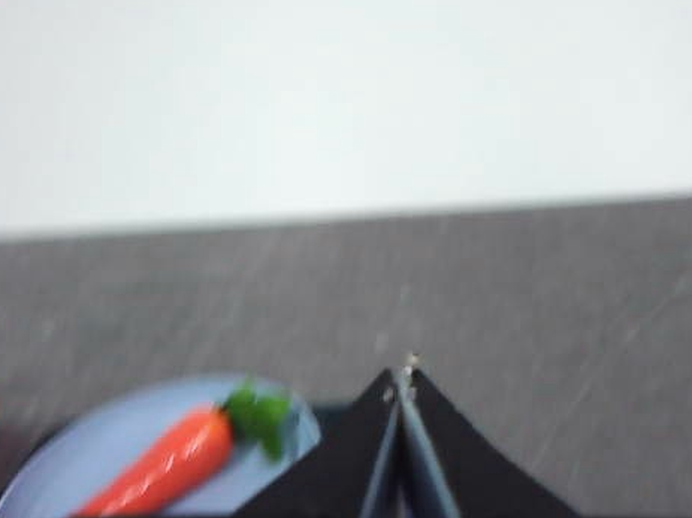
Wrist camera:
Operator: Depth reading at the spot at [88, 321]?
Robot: ~0.675 m
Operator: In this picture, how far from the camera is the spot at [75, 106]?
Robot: ~0.814 m
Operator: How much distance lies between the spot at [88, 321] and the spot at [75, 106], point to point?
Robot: ~0.283 m
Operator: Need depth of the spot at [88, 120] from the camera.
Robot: ~0.820 m
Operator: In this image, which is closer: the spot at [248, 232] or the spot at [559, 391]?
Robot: the spot at [559, 391]
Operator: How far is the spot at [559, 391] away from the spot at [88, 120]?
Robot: ~0.621 m
